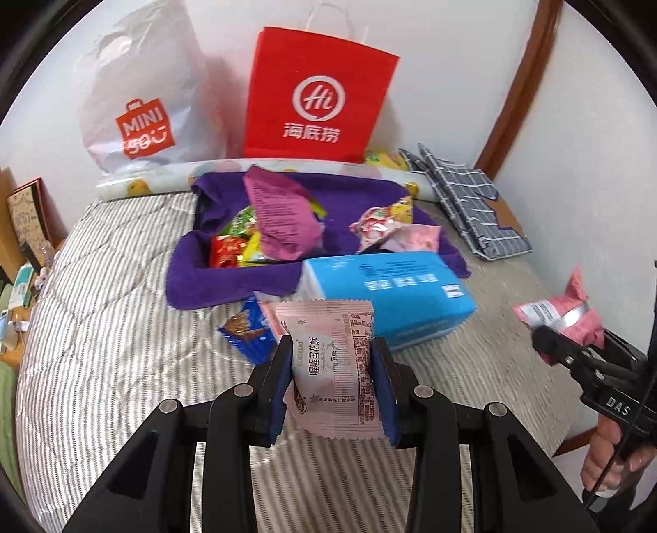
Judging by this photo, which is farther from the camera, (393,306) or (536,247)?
(536,247)

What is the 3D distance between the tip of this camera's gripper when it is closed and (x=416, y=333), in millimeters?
105

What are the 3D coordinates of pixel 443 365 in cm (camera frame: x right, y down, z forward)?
(11.4, 9.0, 23.3)

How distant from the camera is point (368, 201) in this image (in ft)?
1.37

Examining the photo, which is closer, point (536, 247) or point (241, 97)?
point (241, 97)

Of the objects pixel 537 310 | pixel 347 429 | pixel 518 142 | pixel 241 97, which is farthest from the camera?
pixel 518 142

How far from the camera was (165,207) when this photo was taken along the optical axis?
0.30m

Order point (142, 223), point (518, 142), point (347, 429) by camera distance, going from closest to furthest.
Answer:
point (347, 429) → point (142, 223) → point (518, 142)

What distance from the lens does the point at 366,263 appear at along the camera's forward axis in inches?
8.67

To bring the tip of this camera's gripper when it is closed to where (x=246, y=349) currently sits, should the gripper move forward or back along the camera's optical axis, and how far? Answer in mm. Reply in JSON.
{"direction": "forward", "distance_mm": 58}

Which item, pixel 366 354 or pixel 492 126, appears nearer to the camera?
pixel 366 354

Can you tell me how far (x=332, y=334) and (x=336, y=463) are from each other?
0.396 ft

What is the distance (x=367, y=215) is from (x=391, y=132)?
35.3 cm

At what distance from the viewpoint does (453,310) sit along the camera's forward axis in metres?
0.21

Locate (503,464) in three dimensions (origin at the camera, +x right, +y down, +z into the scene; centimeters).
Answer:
(4.3, 4.7, 4.0)

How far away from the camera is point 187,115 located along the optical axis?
26.2 centimetres

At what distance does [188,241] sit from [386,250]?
0.23m

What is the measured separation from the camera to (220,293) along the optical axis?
0.698ft

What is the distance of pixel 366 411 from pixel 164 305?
0.21 m

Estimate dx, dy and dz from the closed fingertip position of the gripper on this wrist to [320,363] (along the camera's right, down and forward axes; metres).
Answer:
(-0.005, -0.001, -0.032)

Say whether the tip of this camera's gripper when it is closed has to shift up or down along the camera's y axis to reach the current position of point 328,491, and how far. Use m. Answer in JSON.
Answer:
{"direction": "down", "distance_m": 0.119}

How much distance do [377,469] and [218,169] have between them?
1.342 ft

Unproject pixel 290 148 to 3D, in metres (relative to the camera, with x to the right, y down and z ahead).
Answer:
(-0.076, -0.231, 0.398)

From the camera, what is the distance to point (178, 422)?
0.181 ft

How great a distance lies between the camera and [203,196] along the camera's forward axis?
11.37 inches

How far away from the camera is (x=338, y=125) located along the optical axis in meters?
0.38

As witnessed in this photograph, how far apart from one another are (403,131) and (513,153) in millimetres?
370
